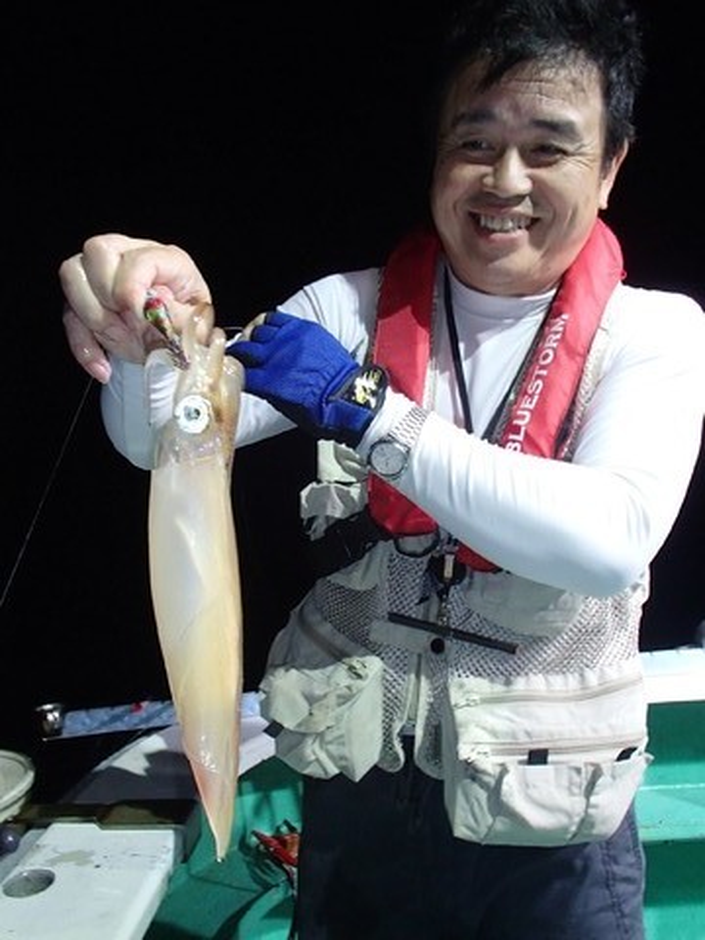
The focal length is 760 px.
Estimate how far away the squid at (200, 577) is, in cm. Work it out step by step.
Endpoints: (210, 323), (221, 858)
Actual size: about 38.4 cm
Apparent size = sqrt((221 - 210)^2 + (858 - 323)^2) = 535 px
Distance = focal length * actual size / apparent size = 760 * 38.4 / 535 = 54.5 cm
